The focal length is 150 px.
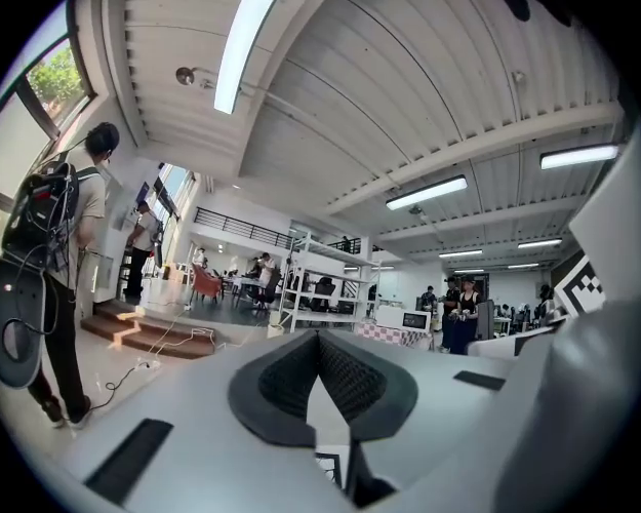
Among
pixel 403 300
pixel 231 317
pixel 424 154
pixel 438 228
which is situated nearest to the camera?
pixel 424 154

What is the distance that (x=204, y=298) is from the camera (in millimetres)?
3295

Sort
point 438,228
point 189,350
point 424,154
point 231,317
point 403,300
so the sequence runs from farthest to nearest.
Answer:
point 403,300
point 438,228
point 231,317
point 424,154
point 189,350

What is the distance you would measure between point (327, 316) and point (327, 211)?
209.3cm

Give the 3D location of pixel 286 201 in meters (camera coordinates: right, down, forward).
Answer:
(-0.636, -1.042, 2.797)

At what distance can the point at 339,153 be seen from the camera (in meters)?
1.820

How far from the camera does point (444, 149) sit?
1.335 metres

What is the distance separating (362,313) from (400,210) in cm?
241.2

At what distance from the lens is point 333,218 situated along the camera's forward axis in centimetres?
339.7

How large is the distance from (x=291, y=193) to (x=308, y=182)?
45.6cm

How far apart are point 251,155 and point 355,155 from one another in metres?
1.513

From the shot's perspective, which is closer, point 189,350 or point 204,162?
point 189,350

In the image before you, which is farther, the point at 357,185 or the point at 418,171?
the point at 357,185

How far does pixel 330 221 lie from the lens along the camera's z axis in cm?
336.3

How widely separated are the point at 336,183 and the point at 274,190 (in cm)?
113.6

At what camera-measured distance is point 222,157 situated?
2013 mm

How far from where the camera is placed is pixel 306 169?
2.235 meters

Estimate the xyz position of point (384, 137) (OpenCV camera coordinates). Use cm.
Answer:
(74.0, -136.3, 146.9)

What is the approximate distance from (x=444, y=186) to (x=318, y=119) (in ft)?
5.457

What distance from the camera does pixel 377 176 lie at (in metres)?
2.140

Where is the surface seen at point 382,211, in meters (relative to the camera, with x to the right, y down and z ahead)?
(1.293, -0.937, 3.078)

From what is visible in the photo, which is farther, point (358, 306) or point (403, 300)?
point (403, 300)

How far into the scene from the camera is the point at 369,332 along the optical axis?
1.799 meters
